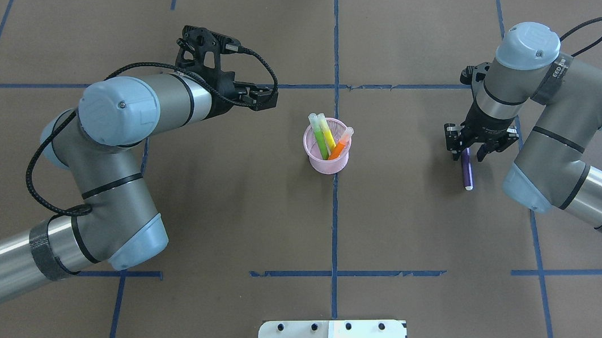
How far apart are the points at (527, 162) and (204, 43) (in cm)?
48.9
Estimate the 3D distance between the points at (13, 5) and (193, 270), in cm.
80.5
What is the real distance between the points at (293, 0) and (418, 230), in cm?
62.2
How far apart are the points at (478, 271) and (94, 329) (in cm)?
71.3
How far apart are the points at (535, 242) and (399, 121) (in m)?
0.363
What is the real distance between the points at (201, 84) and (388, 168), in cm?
42.4
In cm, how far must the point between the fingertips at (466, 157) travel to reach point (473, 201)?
9.2
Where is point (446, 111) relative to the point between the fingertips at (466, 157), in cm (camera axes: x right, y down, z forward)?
-3.0, -9.9, 4.9
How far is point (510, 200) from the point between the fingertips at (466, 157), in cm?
12.3
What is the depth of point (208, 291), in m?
0.741
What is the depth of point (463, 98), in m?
0.892
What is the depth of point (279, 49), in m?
0.933
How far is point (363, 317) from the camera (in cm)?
72.5
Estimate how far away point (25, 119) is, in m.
0.859
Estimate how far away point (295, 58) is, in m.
0.928
